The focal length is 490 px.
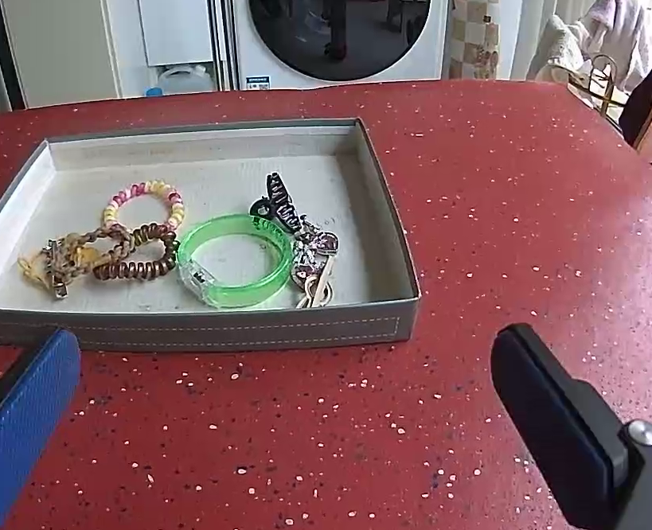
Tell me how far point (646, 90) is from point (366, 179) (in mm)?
675

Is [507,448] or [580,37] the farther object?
[580,37]

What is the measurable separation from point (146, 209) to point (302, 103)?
22.9 centimetres

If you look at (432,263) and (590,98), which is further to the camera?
(590,98)

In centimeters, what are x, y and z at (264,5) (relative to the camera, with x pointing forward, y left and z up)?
(114.9, 15.4, 67.9)

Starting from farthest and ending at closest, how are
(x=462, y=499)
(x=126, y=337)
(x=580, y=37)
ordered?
(x=580, y=37)
(x=126, y=337)
(x=462, y=499)

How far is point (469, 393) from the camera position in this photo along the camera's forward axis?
10.09 inches

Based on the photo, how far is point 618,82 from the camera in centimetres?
79.4

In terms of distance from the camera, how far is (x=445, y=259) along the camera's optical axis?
333 mm

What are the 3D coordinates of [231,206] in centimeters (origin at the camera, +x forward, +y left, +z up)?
(36.6, 7.2, 4.4)

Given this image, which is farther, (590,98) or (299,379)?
(590,98)

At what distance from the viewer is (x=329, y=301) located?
29.9 centimetres

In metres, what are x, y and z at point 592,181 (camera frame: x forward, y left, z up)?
(0.402, -0.249, 0.068)

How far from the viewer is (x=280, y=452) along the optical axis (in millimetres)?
231

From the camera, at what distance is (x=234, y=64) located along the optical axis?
4.034ft

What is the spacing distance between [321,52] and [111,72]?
1.921 feet

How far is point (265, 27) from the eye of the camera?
1193mm

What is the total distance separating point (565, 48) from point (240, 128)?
2.314ft

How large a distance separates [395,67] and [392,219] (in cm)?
114.0

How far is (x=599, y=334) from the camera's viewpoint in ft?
0.920

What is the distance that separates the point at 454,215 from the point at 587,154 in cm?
19.2

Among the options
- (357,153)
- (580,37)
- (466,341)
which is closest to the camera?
(466,341)

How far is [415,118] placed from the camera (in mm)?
481
